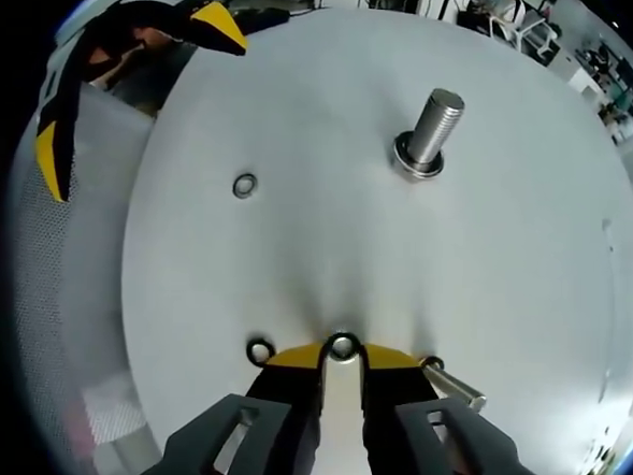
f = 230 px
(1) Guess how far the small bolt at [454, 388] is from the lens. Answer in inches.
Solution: 2.8 inches from the camera.
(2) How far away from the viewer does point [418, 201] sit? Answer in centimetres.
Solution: 14.0 centimetres.
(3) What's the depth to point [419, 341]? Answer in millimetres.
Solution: Roughly 116 millimetres from the viewpoint.
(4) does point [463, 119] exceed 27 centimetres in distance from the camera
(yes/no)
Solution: no
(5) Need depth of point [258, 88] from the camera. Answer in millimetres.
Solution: Close to 183 millimetres.
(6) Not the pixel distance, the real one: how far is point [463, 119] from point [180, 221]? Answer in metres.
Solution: 0.258 metres or so.
